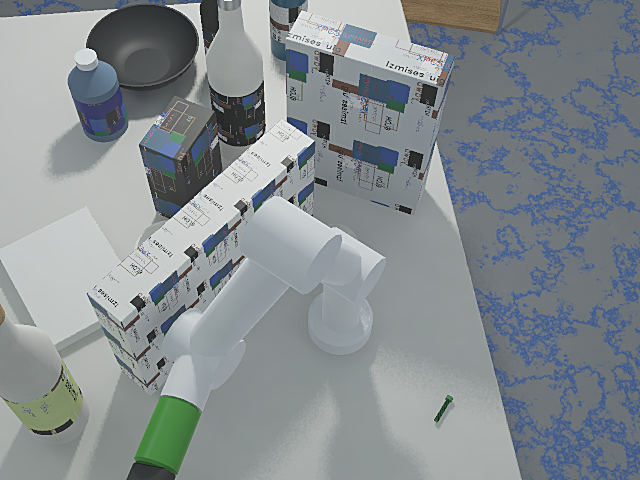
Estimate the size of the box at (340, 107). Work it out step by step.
True span ≈ 20.4 cm
Opposite edges: (286, 91), (436, 136)
Apparent span = √((436 - 286)² + (136 - 91)²) = 157 px
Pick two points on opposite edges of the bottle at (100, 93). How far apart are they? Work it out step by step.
True span ≈ 6.5 cm
Opposite edges: (74, 101), (119, 88)
Apparent span = √((119 - 74)² + (101 - 88)²) = 47 px
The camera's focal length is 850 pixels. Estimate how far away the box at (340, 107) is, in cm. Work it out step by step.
Depth = focal length × true span / apparent span = 850 × 20.4 / 157 = 110.4 cm
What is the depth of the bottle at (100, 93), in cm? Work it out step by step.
Depth = focal length × true span / apparent span = 850 × 6.5 / 47 = 117.6 cm
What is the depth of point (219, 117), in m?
1.202
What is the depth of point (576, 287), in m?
2.064
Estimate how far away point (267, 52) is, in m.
1.395
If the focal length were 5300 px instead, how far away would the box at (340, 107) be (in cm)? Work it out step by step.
Depth = focal length × true span / apparent span = 5300 × 20.4 / 157 = 688.7 cm
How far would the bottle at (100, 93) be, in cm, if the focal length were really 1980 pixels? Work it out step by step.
Depth = focal length × true span / apparent span = 1980 × 6.5 / 47 = 273.8 cm
